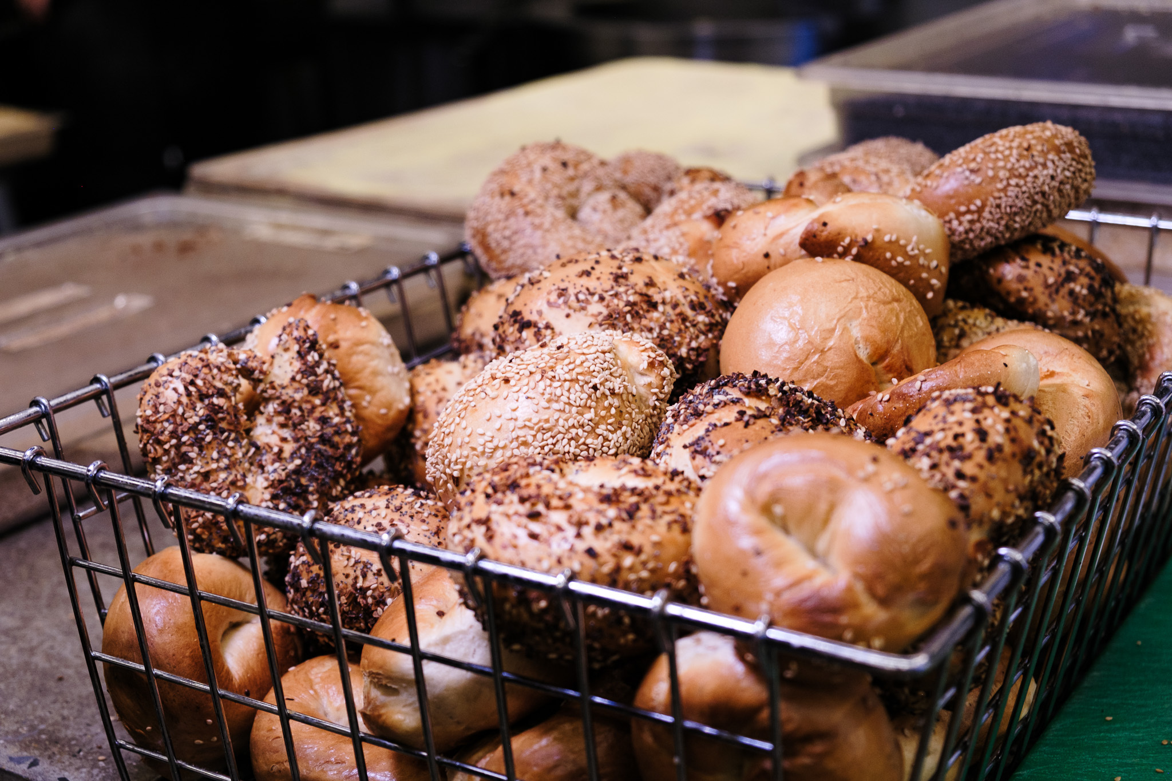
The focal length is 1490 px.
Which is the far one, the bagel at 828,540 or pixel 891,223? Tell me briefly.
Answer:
Probably pixel 891,223.
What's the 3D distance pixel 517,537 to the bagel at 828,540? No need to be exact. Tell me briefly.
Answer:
roughly 11 cm
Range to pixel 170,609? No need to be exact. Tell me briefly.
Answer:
Roughly 62 cm from the viewpoint.
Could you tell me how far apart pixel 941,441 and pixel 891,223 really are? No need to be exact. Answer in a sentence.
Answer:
I'd say 14 cm.
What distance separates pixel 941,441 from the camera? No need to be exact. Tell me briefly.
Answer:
Roughly 56 cm from the viewpoint.
